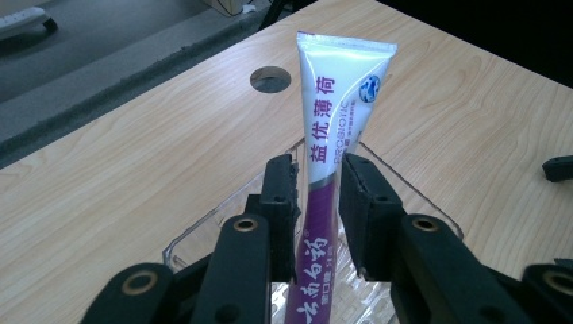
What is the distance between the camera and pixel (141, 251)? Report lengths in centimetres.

23.5

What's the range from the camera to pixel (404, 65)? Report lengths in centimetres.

36.9

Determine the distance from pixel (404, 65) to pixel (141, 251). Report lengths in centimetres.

35.6

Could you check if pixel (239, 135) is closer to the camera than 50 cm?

Yep.

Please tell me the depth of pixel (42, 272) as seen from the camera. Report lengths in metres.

0.226

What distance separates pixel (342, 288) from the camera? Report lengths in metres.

0.218

